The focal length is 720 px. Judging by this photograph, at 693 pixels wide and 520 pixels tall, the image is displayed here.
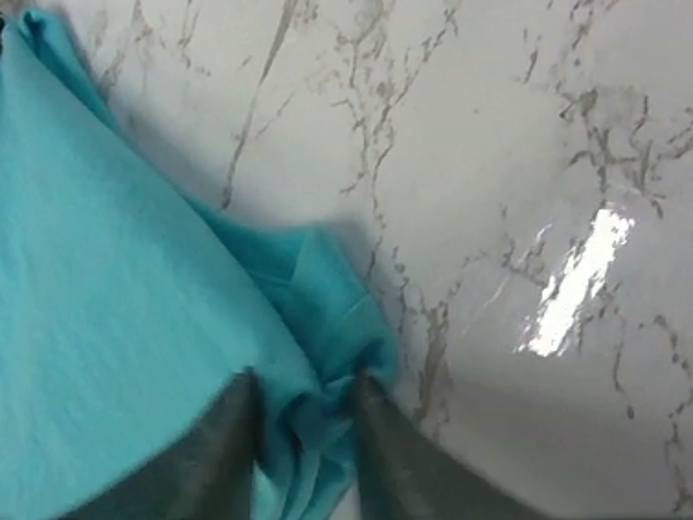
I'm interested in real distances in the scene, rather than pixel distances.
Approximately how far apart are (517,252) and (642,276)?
0.023m

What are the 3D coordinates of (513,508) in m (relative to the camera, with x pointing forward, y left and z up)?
(0.081, -0.019, -0.028)

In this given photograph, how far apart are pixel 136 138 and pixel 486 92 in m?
0.121

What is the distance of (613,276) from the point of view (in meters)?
0.125

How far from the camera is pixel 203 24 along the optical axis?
198 millimetres

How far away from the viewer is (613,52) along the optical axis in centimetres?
12.5

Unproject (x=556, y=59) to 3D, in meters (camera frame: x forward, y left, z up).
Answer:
(0.131, -0.037, 0.036)

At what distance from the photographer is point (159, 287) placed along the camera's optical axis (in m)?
0.180

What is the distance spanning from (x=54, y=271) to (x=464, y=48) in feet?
0.462

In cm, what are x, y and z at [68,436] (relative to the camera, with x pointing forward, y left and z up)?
(20.7, 8.2, -5.2)

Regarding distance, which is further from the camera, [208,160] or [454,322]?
[208,160]

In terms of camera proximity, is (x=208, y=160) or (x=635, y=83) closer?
(x=635, y=83)

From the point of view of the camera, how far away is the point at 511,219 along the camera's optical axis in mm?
137

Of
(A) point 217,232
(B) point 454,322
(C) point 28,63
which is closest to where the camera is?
(B) point 454,322

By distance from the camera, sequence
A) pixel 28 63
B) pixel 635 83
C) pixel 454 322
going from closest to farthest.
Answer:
pixel 635 83 → pixel 454 322 → pixel 28 63

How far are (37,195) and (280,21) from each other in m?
0.100

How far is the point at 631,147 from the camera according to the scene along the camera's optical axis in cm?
12.3

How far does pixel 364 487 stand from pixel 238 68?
0.388 feet

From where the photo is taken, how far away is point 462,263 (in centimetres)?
14.4

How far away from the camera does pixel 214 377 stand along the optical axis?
0.545ft

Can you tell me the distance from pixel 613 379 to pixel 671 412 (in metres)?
0.011

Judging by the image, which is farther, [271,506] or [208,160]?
[208,160]

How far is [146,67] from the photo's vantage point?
21.6 centimetres
